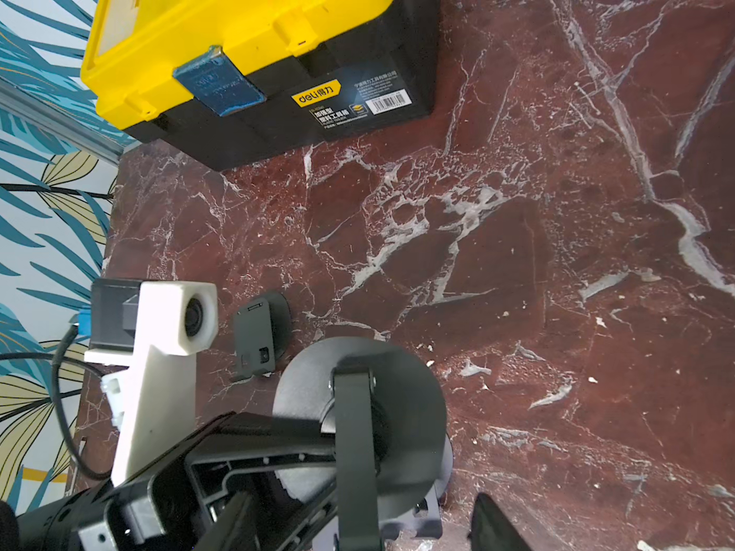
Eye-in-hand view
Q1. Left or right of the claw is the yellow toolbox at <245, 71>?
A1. left

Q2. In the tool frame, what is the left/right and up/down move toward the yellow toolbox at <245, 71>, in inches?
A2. 4.0 inches left, then 4.9 inches up

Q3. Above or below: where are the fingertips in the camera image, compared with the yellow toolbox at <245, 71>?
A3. below

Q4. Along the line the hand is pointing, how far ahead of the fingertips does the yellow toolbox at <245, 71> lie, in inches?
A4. 11.8 inches

